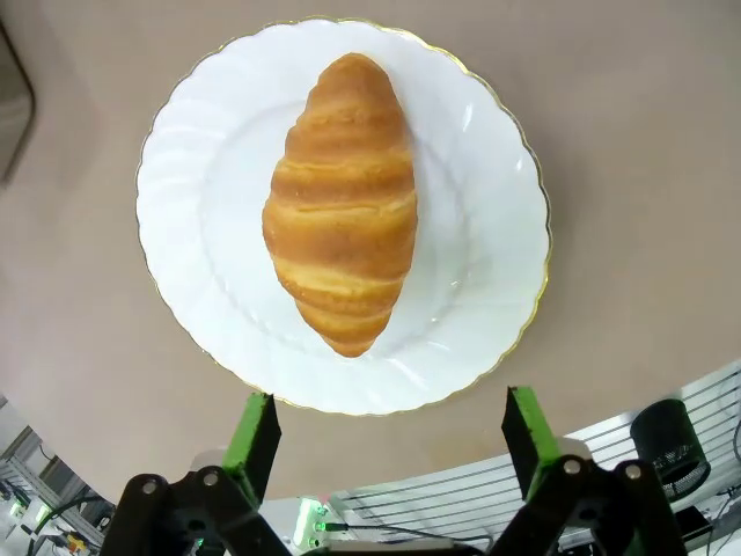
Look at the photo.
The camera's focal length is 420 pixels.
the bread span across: 6 cm
